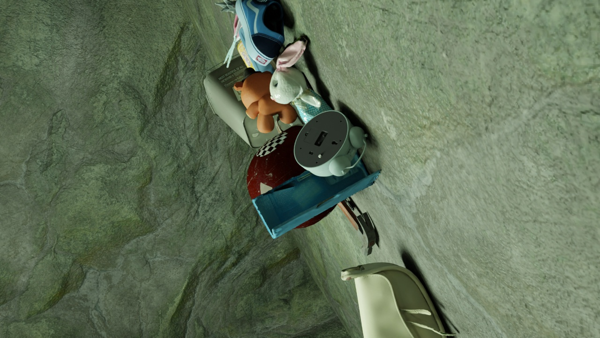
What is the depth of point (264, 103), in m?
0.954
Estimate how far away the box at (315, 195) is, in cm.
81.4
